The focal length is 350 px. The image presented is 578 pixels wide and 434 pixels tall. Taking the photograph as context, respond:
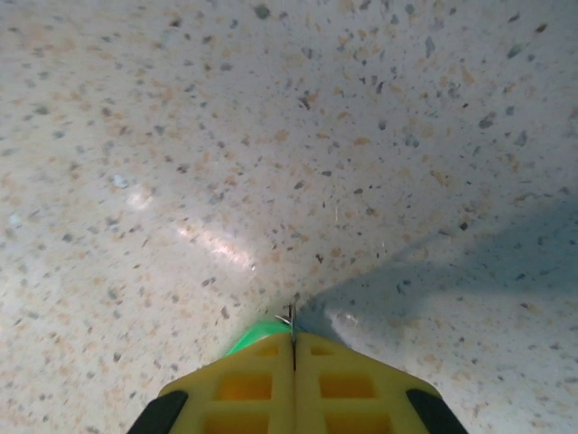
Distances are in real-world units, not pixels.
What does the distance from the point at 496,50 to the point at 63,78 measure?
4.51 inches

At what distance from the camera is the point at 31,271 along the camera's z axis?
119mm

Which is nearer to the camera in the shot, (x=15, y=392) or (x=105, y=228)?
(x=105, y=228)

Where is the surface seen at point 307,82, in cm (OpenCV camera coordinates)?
(0.4, -3.6, 9.1)

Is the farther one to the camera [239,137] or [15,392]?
[15,392]

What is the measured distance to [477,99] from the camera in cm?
8.7

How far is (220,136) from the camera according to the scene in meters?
0.098

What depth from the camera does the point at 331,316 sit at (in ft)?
0.356

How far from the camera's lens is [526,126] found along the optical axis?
3.43 inches

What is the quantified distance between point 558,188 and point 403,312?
0.052 m

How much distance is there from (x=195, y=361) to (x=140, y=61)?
0.310ft

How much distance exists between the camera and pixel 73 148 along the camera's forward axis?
0.344 ft

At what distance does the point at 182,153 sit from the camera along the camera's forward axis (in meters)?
0.101

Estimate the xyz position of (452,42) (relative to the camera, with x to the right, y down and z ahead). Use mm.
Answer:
(39, -43, 84)

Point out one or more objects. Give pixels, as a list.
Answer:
- green tag (254, 338)

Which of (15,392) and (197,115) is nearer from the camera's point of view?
(197,115)

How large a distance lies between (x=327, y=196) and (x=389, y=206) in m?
0.017

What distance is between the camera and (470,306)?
102 mm
